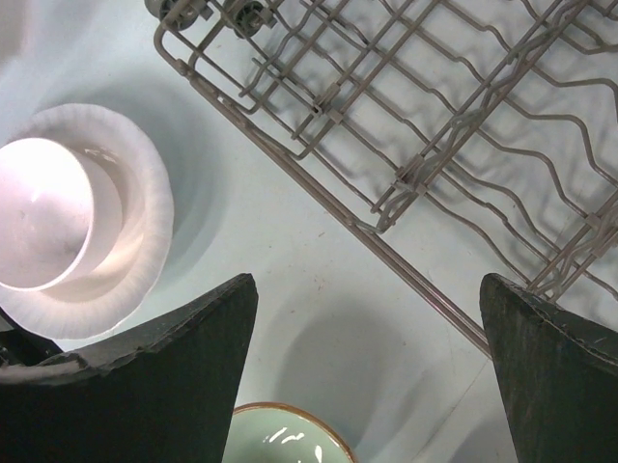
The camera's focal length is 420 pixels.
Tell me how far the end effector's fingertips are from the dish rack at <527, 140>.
19.8 centimeters
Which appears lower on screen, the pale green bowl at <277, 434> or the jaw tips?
the pale green bowl at <277, 434>
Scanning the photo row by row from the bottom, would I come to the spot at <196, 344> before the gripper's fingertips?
yes
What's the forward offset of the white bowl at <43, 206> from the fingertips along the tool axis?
14.9 centimeters
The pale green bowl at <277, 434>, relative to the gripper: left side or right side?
left
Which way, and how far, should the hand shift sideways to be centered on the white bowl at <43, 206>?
26.4 centimeters to the left
